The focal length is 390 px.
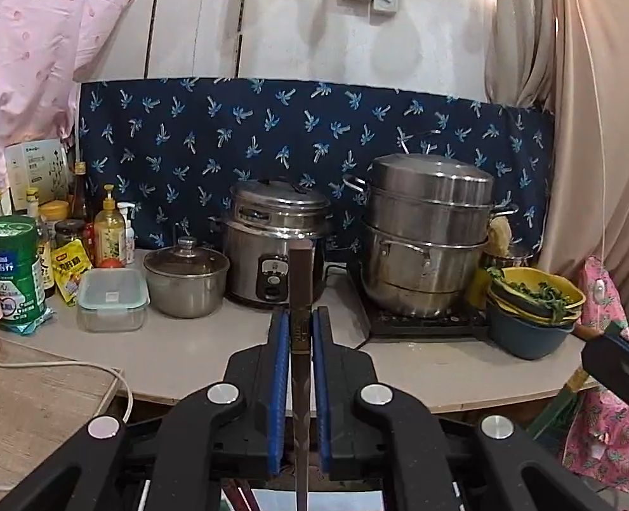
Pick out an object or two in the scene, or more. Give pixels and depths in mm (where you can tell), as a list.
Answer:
- brown chopstick (299, 414)
- small lidded pot (185, 274): 764 mm
- dark blue patterned cloth (311, 148): 1029 mm
- stacked steel steamer (430, 235): 741 mm
- green tin (13, 270): 552 mm
- rice cooker (277, 241): 817 mm

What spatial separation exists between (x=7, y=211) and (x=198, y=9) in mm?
796

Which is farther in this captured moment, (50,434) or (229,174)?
(229,174)

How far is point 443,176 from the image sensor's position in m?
0.703

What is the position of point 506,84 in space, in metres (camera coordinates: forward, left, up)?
(1.064, -0.628, 0.534)

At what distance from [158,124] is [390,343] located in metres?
0.831

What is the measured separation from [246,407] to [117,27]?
1289mm

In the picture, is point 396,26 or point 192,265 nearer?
point 192,265

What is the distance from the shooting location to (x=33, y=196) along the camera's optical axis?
0.678 meters

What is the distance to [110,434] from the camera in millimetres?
65

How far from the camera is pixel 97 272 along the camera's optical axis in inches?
30.70

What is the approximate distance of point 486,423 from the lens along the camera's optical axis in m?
0.070

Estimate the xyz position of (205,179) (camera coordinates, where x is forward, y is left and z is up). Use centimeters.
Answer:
(105.8, 30.8, 21.0)

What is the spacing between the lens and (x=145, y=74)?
1.016m

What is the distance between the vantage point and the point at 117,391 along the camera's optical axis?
20.42 inches

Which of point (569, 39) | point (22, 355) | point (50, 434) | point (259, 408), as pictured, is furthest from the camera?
point (569, 39)

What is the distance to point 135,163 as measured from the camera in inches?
40.58

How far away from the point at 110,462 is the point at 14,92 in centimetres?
96.7
